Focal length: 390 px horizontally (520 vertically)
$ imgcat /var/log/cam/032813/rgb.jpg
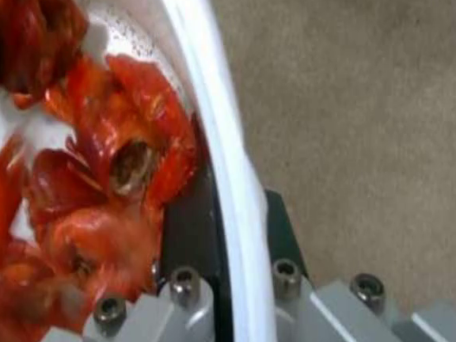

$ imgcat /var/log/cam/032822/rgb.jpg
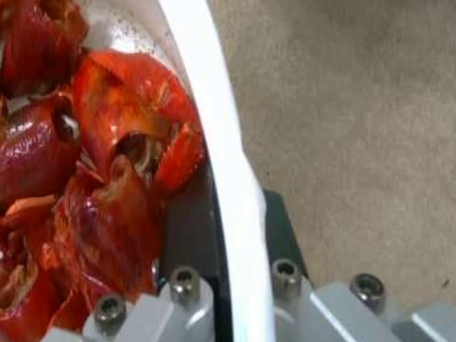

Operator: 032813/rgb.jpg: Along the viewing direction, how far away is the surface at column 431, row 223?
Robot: Roughly 0.66 metres from the viewpoint.
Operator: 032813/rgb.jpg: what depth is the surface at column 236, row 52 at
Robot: Its depth is about 0.72 metres.
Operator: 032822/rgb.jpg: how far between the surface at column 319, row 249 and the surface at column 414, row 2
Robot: I get 0.34 metres.
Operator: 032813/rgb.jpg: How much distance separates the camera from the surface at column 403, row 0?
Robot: Maybe 0.65 metres.
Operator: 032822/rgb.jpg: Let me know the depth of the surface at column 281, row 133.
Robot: Depth: 0.70 metres.
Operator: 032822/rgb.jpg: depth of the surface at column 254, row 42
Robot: The surface at column 254, row 42 sits about 0.71 metres away.
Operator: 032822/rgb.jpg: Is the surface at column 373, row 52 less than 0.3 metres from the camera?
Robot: no
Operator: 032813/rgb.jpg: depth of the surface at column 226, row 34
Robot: Somewhere near 0.73 metres.
